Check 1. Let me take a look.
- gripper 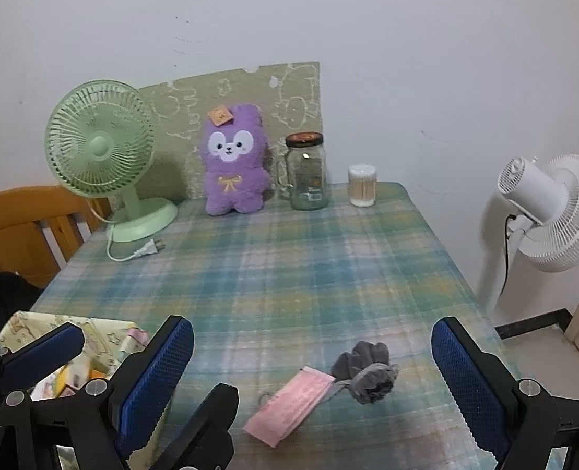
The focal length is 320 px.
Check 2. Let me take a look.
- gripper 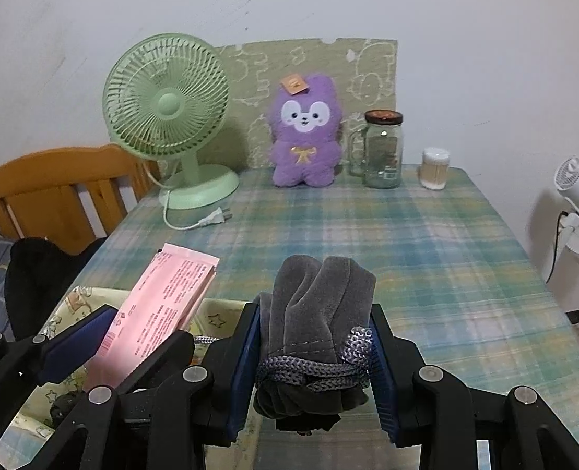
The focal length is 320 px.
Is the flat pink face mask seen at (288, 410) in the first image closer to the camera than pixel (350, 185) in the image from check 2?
Yes.
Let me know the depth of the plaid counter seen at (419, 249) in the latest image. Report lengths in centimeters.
42.7 cm.
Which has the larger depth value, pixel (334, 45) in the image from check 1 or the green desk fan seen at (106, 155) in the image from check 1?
Pixel (334, 45) in the image from check 1.
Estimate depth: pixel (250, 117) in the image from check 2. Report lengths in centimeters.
64.9 cm.
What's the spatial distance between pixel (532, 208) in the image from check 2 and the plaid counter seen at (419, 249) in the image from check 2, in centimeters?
54.6 cm.
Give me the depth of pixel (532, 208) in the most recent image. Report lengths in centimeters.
68.6 cm.
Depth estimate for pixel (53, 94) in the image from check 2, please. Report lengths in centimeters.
61.9 cm.
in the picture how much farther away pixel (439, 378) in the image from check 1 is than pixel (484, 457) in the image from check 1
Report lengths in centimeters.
8.5 cm.
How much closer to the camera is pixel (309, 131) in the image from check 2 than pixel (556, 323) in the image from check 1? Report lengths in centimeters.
44.6 cm.
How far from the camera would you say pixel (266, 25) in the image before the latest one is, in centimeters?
54.1 cm.
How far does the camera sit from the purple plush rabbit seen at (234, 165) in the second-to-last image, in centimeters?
59.3 cm.
